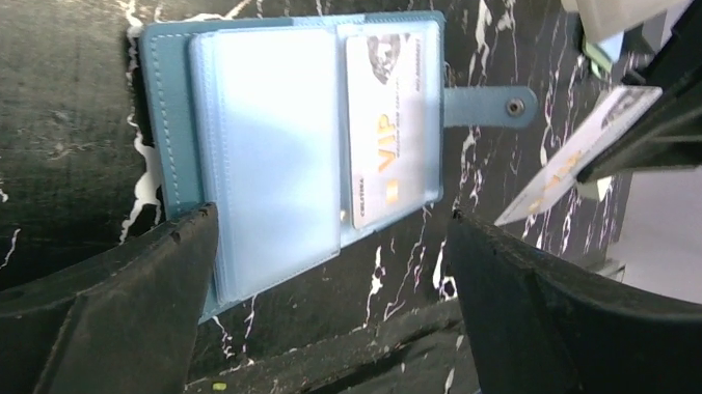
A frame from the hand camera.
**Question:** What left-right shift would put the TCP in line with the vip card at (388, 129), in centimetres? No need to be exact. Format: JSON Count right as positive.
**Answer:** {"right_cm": 3}

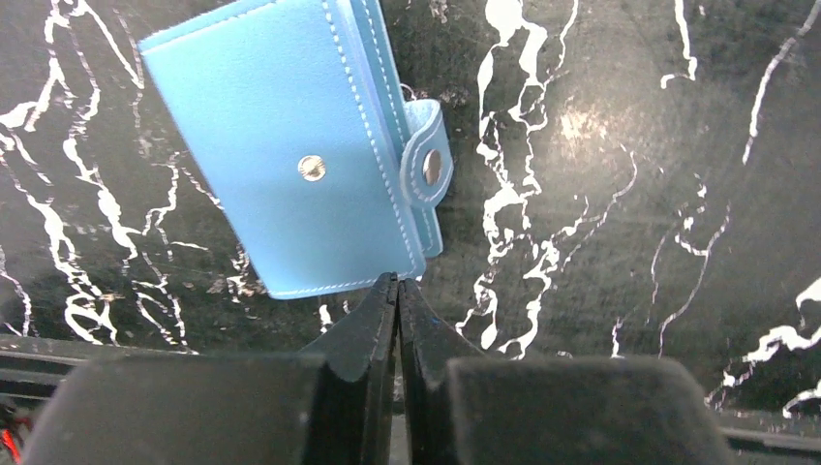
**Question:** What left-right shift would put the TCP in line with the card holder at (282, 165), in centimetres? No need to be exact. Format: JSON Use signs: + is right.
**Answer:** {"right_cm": -4}

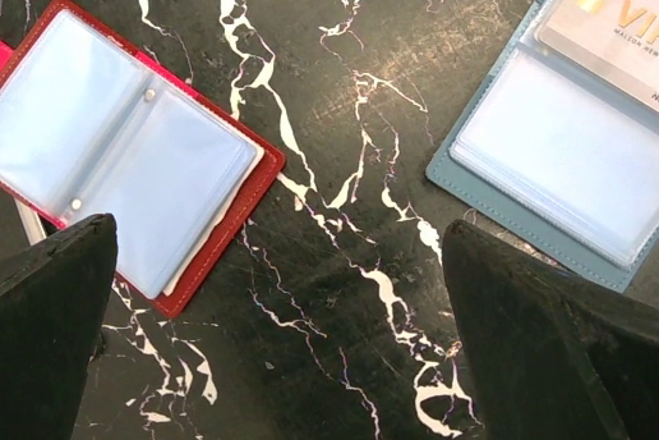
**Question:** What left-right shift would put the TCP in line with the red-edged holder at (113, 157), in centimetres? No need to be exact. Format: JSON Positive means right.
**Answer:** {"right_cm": -9}

